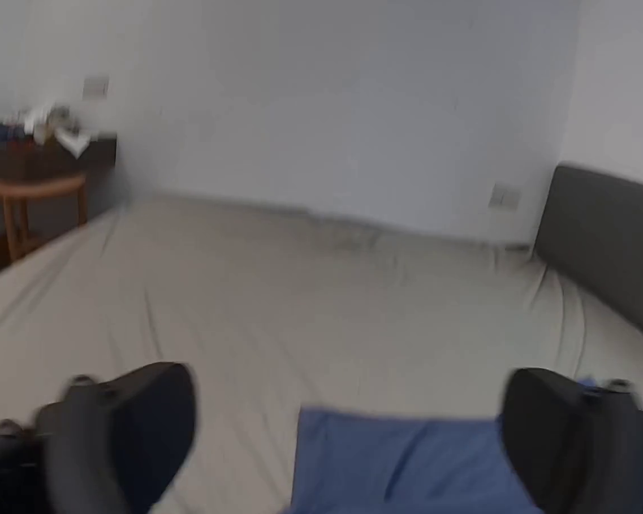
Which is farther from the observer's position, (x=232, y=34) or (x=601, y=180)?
(x=232, y=34)

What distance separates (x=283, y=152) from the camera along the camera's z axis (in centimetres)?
140.8

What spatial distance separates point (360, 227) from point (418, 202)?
319 mm

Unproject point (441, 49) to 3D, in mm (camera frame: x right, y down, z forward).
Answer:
(540, -944, 1194)

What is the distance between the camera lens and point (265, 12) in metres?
1.153

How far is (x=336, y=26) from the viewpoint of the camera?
1.175 m

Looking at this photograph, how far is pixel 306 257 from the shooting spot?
106.3 cm

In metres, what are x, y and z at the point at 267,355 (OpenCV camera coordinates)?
(-0.106, 0.191, 0.607)

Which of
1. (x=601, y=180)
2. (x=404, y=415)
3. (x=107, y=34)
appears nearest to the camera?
(x=404, y=415)

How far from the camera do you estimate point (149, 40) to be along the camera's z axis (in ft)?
3.915

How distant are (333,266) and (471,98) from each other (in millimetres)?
1047

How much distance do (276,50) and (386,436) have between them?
1.451 metres

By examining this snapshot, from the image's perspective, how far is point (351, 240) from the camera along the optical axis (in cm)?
128.3

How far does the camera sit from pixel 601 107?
101.6cm

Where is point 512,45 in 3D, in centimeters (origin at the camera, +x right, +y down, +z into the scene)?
(93.1, -102.3, 115.3)

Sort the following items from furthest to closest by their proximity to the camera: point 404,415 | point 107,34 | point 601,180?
point 107,34, point 601,180, point 404,415

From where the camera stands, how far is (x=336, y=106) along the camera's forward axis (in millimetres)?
1322

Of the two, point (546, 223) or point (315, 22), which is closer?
point (315, 22)

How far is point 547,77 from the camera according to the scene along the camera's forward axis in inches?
47.14

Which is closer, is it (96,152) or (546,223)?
(96,152)

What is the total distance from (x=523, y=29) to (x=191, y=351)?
1884 millimetres

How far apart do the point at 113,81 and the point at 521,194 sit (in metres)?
2.213

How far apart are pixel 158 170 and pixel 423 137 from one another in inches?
51.10
